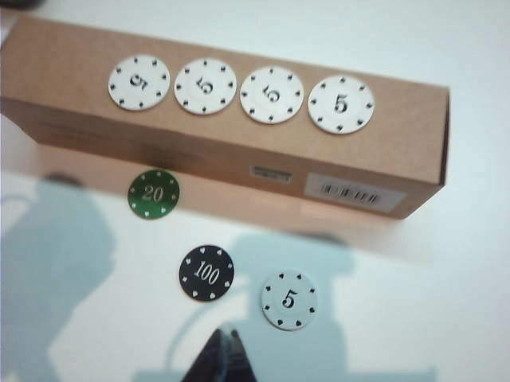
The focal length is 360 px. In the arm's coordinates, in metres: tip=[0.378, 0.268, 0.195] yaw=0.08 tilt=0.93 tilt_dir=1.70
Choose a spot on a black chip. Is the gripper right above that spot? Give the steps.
Black chip: pixel (206, 271)
Going straight down, the gripper lands at: (262, 332)
Error right in the picture ~ -0.039 m
Error up in the picture ~ 0.038 m
Picture right, in the arm's axes = (cos(yaw), sin(yaw)) = (cos(0.08), sin(0.08)) = (0.997, 0.080)
Picture up, in the arm's axes = (-sin(yaw), cos(yaw)) = (-0.080, 0.997)
Move = error right * picture right + error up * picture up = -0.039 * (0.997, 0.080) + 0.038 * (-0.080, 0.997) = (-0.042, 0.035) m
Goal = tip + move = (0.378, 0.268) + (-0.042, 0.035) = (0.336, 0.303) m
Length of the move = sqrt((-0.042)**2 + 0.035**2) = 0.055 m
Lined up (within 0.02 m)? 0.055 >= 0.02, so no
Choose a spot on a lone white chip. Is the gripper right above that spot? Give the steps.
Lone white chip: pixel (290, 299)
Going straight down, the gripper lands at: (262, 332)
Error right in the picture ~ 0.019 m
Error up in the picture ~ 0.022 m
Picture right, in the arm's axes = (cos(yaw), sin(yaw)) = (cos(0.08), sin(0.08)) = (0.997, 0.080)
Picture up, in the arm's axes = (-sin(yaw), cos(yaw)) = (-0.080, 0.997)
Move = error right * picture right + error up * picture up = 0.019 * (0.997, 0.080) + 0.022 * (-0.080, 0.997) = (0.017, 0.023) m
Goal = tip + move = (0.378, 0.268) + (0.017, 0.023) = (0.395, 0.291) m
Length of the move = sqrt(0.017**2 + 0.023**2) = 0.029 m
Lined up (within 0.02 m)? 0.029 >= 0.02, so no
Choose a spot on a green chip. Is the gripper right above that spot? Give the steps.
Green chip: pixel (153, 193)
Going straight down, the gripper lands at: (262, 332)
Error right in the picture ~ -0.084 m
Error up in the picture ~ 0.096 m
Picture right, in the arm's axes = (cos(yaw), sin(yaw)) = (cos(0.08), sin(0.08)) = (0.997, 0.080)
Picture up, in the arm's axes = (-sin(yaw), cos(yaw)) = (-0.080, 0.997)
Move = error right * picture right + error up * picture up = -0.084 * (0.997, 0.080) + 0.096 * (-0.080, 0.997) = (-0.091, 0.089) m
Goal = tip + move = (0.378, 0.268) + (-0.091, 0.089) = (0.287, 0.357) m
Length of the move = sqrt((-0.091)**2 + 0.089**2) = 0.127 m
Lined up (within 0.02 m)? 0.127 >= 0.02, so no
